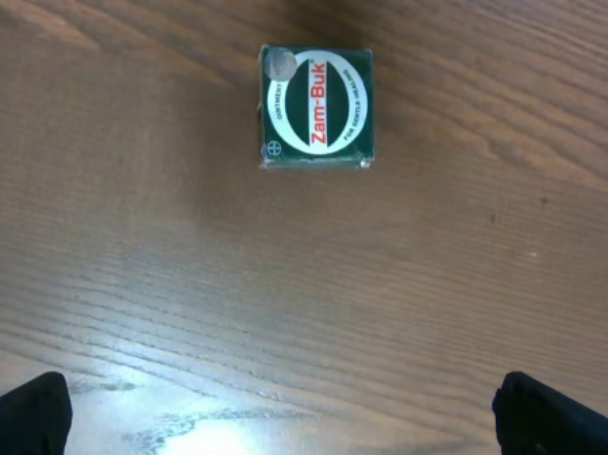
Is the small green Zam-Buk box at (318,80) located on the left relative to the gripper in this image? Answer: No.
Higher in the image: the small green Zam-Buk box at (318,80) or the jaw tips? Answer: In the image, the small green Zam-Buk box at (318,80) appears higher than the jaw tips.
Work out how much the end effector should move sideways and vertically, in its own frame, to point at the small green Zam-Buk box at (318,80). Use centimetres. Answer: It's 2.0 cm to the right and 4.7 cm up.
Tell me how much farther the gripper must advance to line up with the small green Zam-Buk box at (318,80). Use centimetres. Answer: I'd say 18.3 cm.
